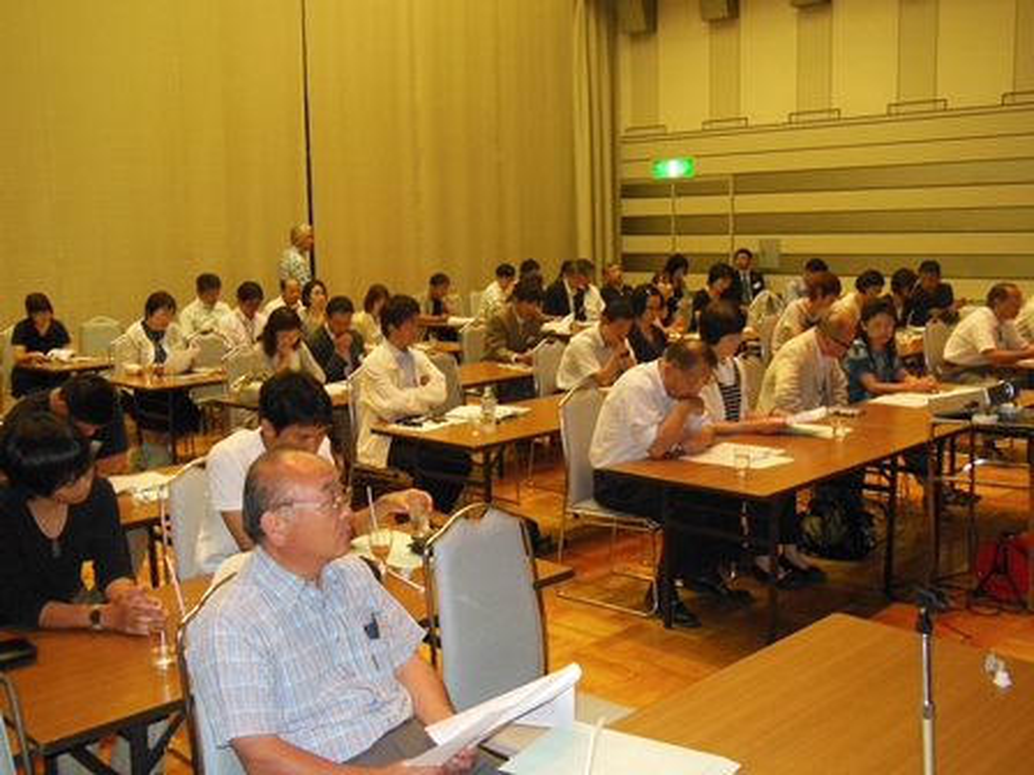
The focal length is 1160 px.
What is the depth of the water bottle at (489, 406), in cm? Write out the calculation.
Edges: (488, 385), (488, 432)
Physical size ~ 23.8 cm
Apparent size = 432 - 385 = 47 px
Depth = focal length * physical size / apparent size = 1160 * 23.8 / 47 = 587.4 cm
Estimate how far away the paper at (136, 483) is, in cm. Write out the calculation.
Edges: (112, 485), (171, 476)
Physical size ~ 23.5 cm
Apparent size = sqrt((171 - 112)**2 + (485 - 476)**2) = 60 px
Depth = focal length * physical size / apparent size = 1160 * 23.5 / 60 = 454.3 cm
